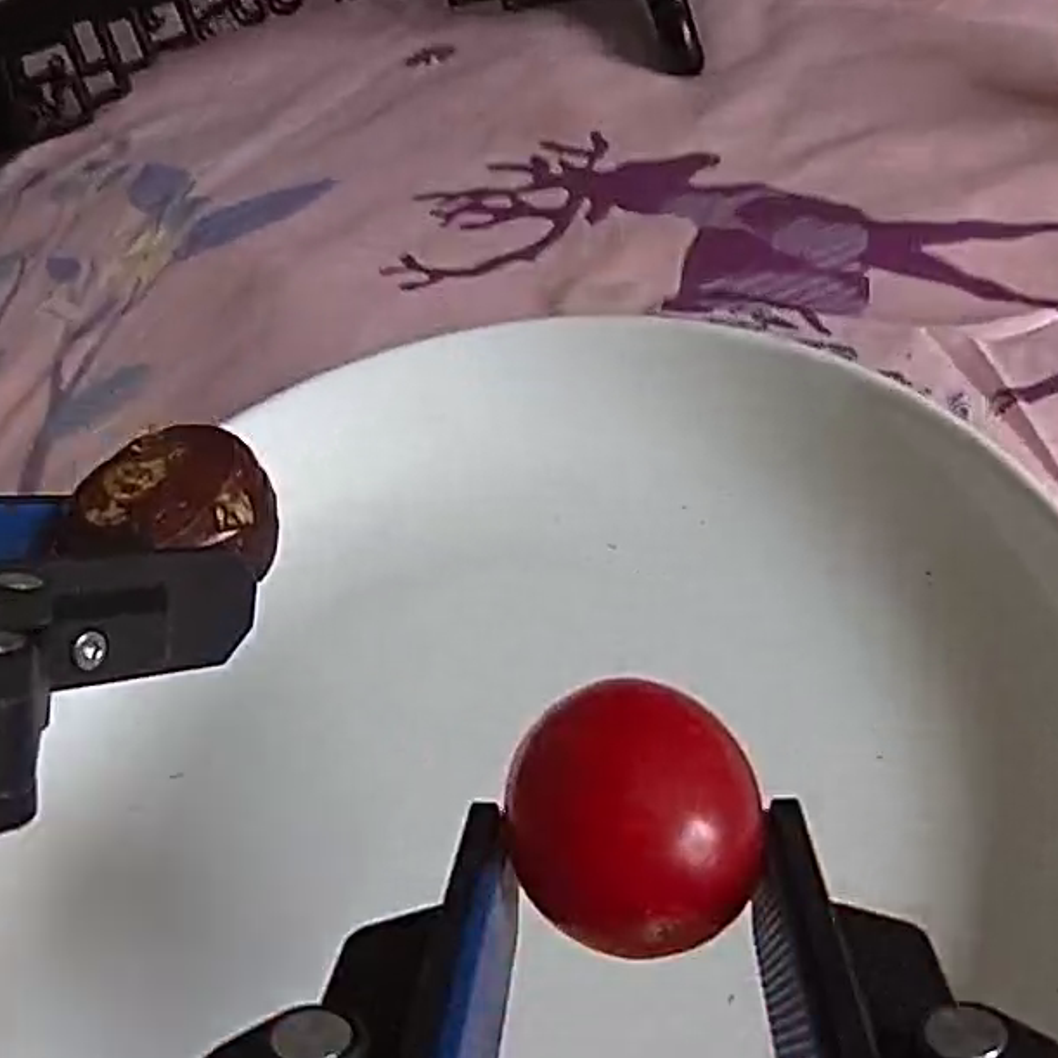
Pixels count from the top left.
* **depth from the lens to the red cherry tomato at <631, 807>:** 108 millimetres.
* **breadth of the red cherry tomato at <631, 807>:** 28 millimetres.
